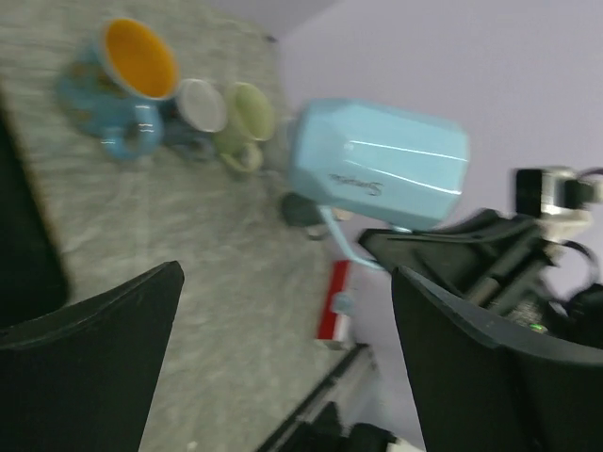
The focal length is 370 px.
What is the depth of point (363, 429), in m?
0.555
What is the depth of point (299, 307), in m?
0.675
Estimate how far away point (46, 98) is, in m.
0.396
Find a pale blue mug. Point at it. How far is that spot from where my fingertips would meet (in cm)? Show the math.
Where the fingertips would meet: at (285, 272), depth: about 14.9 cm
Pale blue mug: at (116, 88), depth: about 35.2 cm
Ahead = object depth - fingertip depth = 35.2 - 14.9 = 20.3 cm
Right of the fingertips: about -17.1 cm
Down from the fingertips: about -15.2 cm
Distance = sqrt(ahead^2 + right^2 + down^2) = sqrt(20.3^2 + (-17.1)^2 + (-15.2)^2) = 30.6 cm
